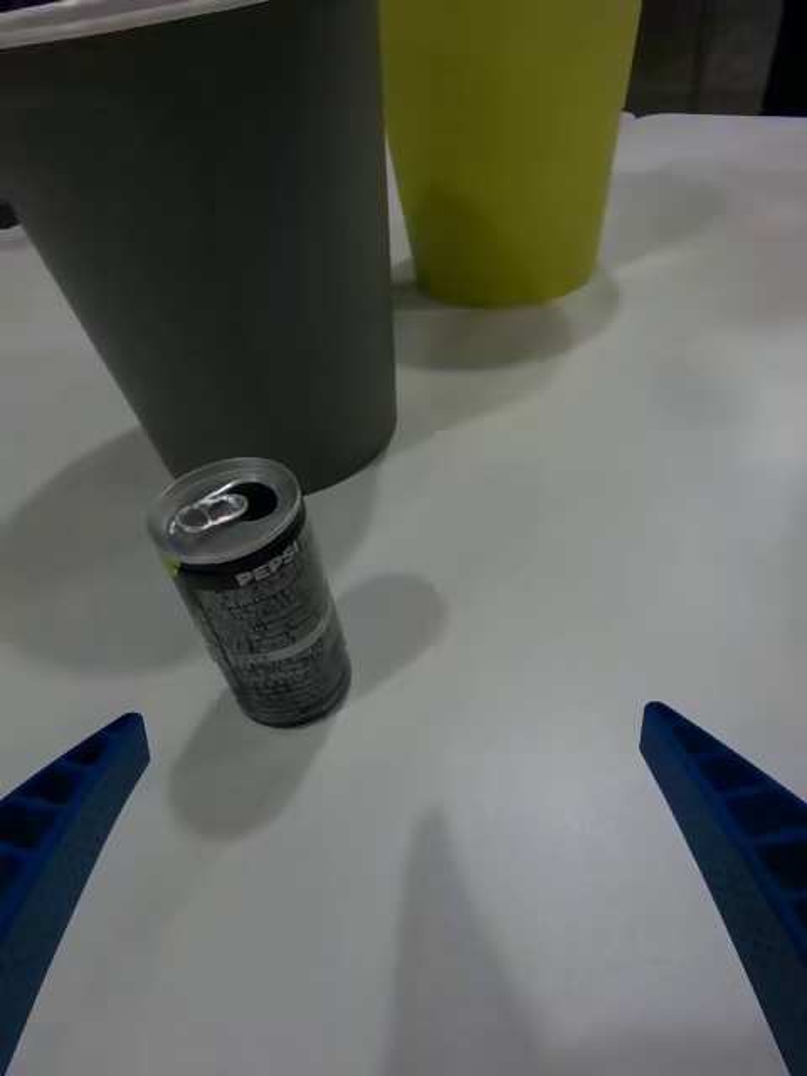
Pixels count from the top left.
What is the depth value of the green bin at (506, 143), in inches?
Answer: 17.1
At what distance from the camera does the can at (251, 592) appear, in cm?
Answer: 22.0
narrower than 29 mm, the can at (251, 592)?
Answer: No
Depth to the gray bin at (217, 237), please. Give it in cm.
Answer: 26.9
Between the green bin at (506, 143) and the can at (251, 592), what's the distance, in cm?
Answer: 37.4
